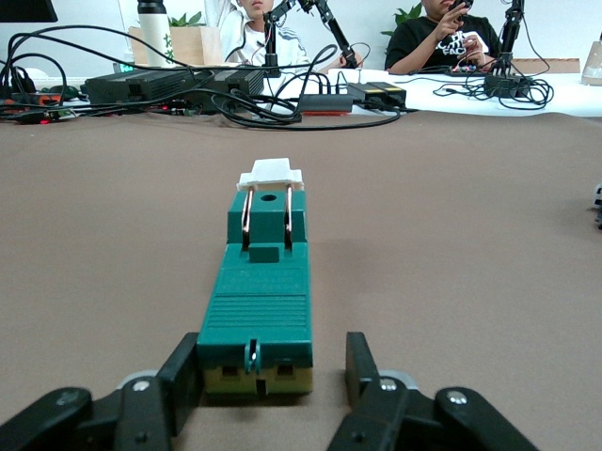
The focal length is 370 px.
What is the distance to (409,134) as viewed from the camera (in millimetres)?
502

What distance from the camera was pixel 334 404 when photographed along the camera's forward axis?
0.144 meters

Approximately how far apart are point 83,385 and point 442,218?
253mm

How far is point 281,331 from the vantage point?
0.137 meters

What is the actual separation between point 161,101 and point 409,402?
625mm

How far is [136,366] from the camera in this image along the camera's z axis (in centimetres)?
16.2

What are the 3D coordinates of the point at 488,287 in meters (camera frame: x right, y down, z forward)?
(0.106, 0.034, 0.209)

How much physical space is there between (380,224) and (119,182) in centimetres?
25.8

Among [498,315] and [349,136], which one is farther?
[349,136]

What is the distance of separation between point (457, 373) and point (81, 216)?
0.292 meters

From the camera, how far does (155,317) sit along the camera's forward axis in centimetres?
19.1

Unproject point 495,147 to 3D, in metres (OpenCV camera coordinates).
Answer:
(0.237, -0.101, 0.449)

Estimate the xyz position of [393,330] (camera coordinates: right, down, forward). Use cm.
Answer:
(4.5, 5.0, 18.0)

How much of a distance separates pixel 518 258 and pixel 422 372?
12.3 centimetres

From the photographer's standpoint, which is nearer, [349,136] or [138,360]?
[138,360]

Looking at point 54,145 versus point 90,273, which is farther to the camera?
point 54,145

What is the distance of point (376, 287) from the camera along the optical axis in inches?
8.27

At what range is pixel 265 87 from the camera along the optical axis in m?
0.868

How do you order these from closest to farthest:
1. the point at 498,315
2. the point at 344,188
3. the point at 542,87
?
the point at 498,315, the point at 344,188, the point at 542,87

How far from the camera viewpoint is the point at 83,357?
6.57 inches

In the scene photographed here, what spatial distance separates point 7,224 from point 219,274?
0.227 m

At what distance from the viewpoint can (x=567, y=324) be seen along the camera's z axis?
18.2 cm

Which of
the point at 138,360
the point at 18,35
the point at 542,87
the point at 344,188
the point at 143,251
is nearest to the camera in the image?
the point at 138,360
